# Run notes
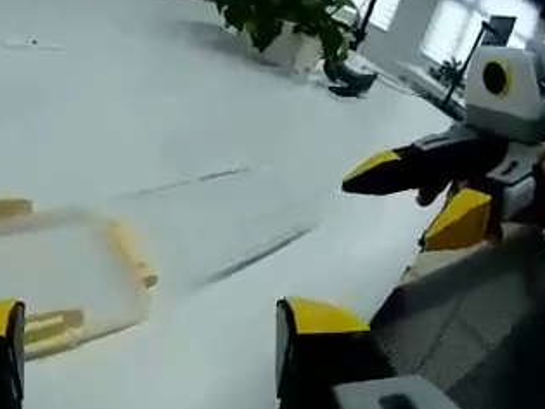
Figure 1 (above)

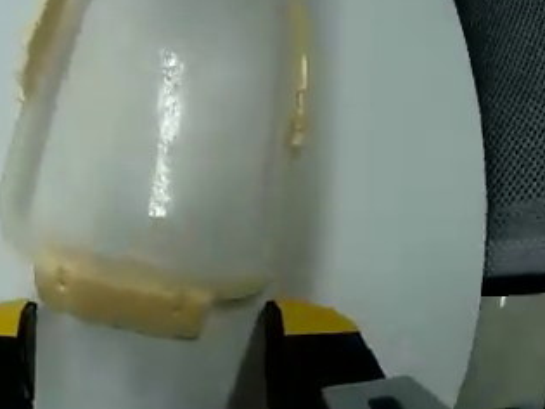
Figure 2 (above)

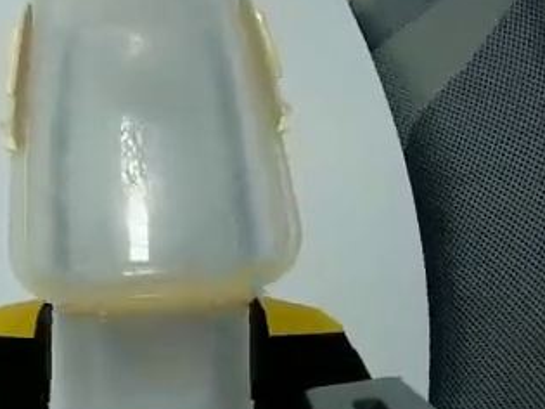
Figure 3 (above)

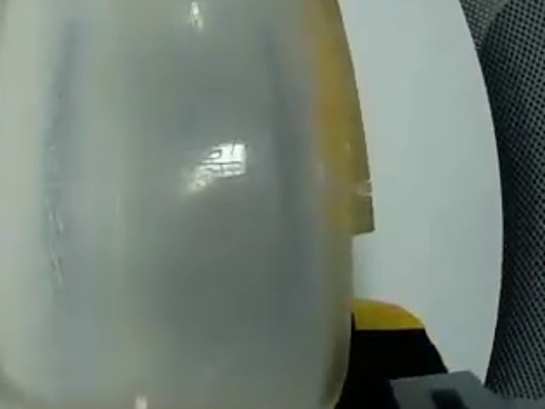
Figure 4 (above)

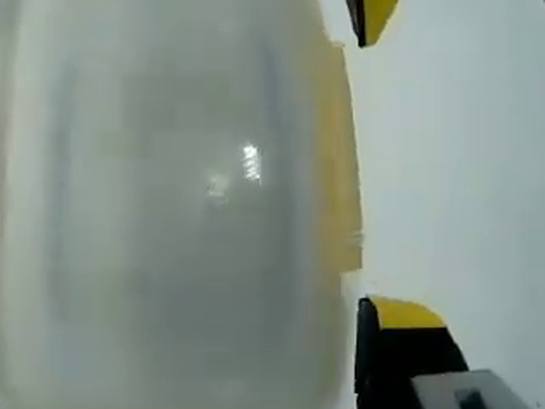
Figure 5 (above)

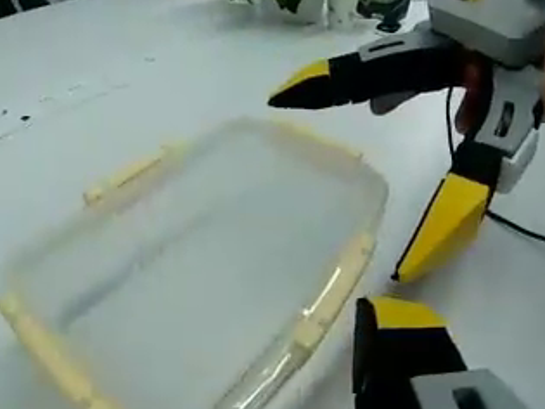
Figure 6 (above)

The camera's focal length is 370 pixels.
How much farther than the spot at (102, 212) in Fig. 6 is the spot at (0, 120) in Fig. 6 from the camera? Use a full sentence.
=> Measured from the camera, the spot at (0, 120) in Fig. 6 sits behind the spot at (102, 212) in Fig. 6 by 14.7 cm.
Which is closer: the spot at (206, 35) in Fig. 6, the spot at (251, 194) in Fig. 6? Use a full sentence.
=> Between the spot at (206, 35) in Fig. 6 and the spot at (251, 194) in Fig. 6, the one more in the foreground is the spot at (251, 194) in Fig. 6.
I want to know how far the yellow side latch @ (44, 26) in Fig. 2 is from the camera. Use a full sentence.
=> The yellow side latch @ (44, 26) in Fig. 2 appears at a camera distance of 12.5 cm.
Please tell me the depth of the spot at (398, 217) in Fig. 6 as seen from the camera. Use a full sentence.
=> From the lens, the spot at (398, 217) in Fig. 6 is about 28.2 cm away.
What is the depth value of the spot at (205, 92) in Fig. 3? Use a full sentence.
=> The range from the camera to the spot at (205, 92) in Fig. 3 is 18.6 cm.
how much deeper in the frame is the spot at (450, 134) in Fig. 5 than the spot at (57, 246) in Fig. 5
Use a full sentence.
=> The range offset of the spot at (450, 134) in Fig. 5 beyond the spot at (57, 246) in Fig. 5 is 3.7 cm.
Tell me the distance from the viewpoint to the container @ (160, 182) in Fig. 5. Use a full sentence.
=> The container @ (160, 182) in Fig. 5 is at a depth of 15.1 cm.
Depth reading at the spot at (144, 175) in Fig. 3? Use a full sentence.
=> The distance from the camera to the spot at (144, 175) in Fig. 3 is 17.1 cm.
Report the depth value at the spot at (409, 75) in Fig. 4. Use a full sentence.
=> The photo places the spot at (409, 75) in Fig. 4 at a depth of 17.0 cm.
